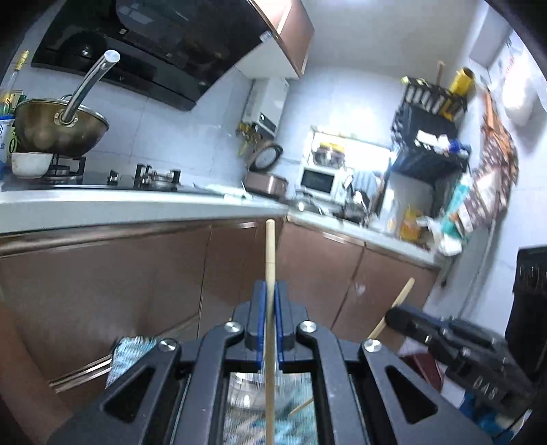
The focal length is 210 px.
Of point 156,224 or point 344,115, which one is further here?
point 344,115

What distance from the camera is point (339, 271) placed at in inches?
41.04

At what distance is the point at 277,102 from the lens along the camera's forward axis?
143.7 cm

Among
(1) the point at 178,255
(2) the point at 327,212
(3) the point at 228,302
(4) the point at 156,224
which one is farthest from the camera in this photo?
(2) the point at 327,212

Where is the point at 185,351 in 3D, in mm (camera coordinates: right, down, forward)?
(-35, 50, 71)

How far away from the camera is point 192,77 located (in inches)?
28.48

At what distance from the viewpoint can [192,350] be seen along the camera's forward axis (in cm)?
7.2

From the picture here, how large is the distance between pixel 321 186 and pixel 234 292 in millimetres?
1068

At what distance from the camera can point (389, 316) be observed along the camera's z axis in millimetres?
123

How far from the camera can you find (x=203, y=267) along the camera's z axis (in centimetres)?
61.2

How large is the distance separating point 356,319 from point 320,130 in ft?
4.704

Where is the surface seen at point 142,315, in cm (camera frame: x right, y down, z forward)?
(-31.9, 21.0, 42.3)

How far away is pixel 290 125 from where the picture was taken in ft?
5.410

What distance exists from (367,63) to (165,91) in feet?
5.279

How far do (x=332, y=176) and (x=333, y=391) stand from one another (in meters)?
1.602

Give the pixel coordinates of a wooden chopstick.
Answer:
[269,261]

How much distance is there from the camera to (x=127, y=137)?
0.703 meters

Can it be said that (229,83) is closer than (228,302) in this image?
No
